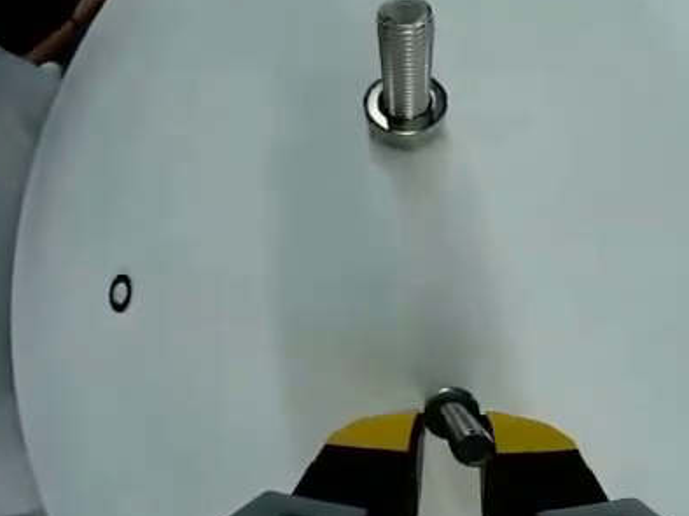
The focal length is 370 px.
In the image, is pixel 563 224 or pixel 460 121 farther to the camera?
pixel 460 121

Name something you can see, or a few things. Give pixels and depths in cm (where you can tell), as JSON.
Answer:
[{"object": "large bolt", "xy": [404, 63], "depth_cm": 11.4}, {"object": "washer", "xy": [121, 292], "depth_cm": 16.7}, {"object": "small bolt", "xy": [459, 427]}]

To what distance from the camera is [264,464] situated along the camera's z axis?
0.133m

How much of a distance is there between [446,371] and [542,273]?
0.054m

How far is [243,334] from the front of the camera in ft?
0.486

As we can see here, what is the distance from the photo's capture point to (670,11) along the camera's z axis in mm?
157

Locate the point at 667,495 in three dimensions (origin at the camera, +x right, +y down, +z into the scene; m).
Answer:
(0.132, 0.111, 0.091)

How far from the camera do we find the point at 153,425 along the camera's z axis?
0.146 metres

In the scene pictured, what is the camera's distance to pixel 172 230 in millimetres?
169

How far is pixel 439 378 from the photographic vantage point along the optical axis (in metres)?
0.129

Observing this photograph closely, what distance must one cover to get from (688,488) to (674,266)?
0.111 m

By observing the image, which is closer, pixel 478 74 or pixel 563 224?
pixel 563 224

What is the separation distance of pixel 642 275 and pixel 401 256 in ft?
0.348

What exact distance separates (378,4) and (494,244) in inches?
6.47

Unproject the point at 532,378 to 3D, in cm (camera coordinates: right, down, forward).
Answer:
(6.9, 4.7, 12.1)

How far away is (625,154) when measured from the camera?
13.6 centimetres

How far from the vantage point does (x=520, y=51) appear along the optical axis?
0.531 feet

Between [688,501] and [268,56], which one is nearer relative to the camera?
[688,501]
